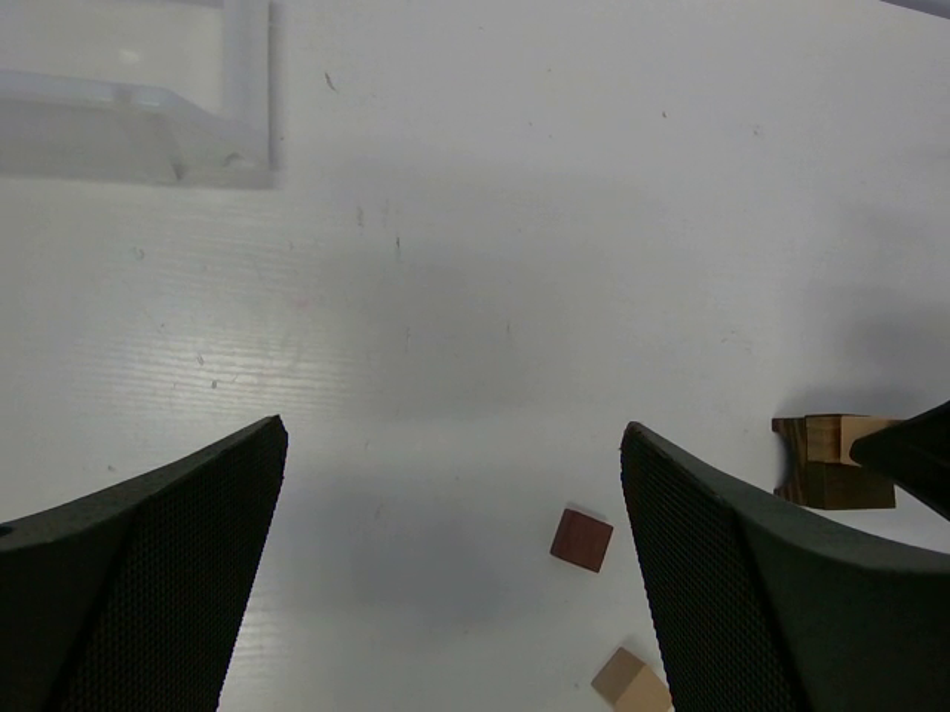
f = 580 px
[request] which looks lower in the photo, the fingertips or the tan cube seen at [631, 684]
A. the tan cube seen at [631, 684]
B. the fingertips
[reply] A. the tan cube seen at [631, 684]
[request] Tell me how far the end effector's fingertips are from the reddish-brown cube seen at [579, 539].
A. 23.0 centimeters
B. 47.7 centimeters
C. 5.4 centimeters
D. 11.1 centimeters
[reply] A. 23.0 centimeters
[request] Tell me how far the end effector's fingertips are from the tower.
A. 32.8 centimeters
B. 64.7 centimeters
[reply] A. 32.8 centimeters
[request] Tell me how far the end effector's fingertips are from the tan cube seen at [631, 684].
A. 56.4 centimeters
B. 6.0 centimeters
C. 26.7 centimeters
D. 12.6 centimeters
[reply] C. 26.7 centimeters
